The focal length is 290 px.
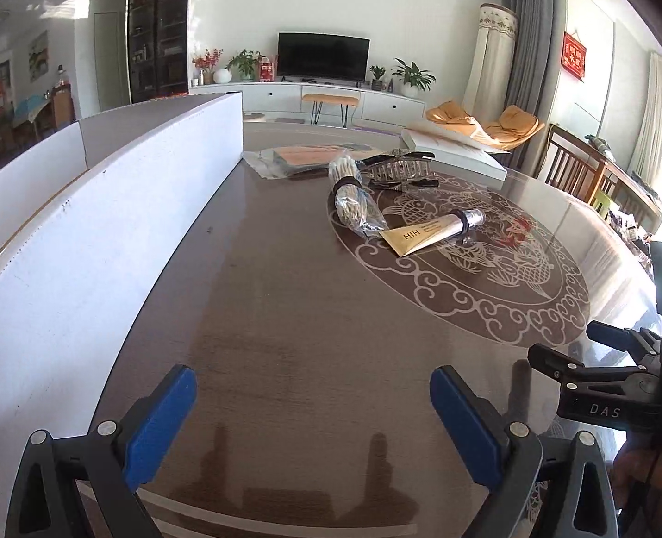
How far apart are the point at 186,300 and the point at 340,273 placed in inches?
4.65

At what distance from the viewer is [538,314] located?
217mm

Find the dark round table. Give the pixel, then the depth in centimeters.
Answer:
[299, 317], 18.5 centimeters

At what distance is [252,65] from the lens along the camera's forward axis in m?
2.31

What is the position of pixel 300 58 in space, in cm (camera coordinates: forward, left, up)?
(231.1, 26.1, 216.7)

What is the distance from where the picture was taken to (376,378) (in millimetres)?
158

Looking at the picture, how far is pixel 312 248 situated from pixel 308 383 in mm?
122

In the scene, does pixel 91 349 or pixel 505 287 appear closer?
pixel 91 349

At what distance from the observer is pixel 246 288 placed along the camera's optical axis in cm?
19.8

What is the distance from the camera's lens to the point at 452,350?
7.05 inches

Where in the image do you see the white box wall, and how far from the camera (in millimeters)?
[86, 244], 115 millimeters

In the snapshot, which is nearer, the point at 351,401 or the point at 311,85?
the point at 351,401

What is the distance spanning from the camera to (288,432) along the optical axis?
12.8cm

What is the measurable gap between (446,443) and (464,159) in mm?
501

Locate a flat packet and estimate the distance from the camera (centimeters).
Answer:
(299,157), 37.0 centimeters

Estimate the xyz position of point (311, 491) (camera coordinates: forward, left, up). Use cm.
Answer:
(10.5, 0.7, -10.6)

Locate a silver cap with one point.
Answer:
(475,218)

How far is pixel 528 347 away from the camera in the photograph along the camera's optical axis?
0.19 metres

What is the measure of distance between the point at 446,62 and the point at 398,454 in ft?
10.97

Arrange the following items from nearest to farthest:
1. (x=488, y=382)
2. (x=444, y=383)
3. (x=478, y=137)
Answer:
1. (x=444, y=383)
2. (x=488, y=382)
3. (x=478, y=137)

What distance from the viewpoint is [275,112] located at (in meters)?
2.56
